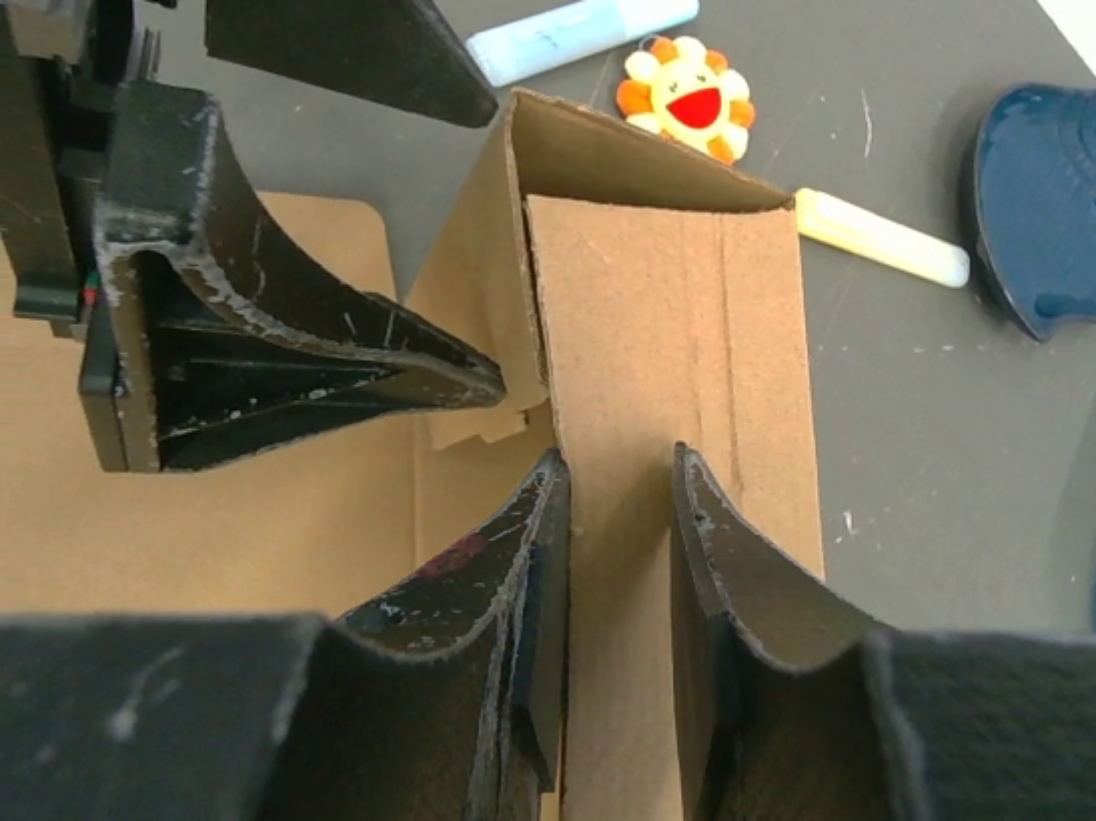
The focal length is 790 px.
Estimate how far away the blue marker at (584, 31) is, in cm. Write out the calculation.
Actual size ≈ 2.3 cm
Edges: (575, 4), (592, 55)
Size in pixels = √((592 − 575)² + (55 − 4)²) = 54 px
Distance from the camera = focal length × actual size ÷ size in pixels = 790 × 2.3 ÷ 54 = 33.6 cm
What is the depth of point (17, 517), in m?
0.240
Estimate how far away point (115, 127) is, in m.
0.090
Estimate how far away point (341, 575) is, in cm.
28.0
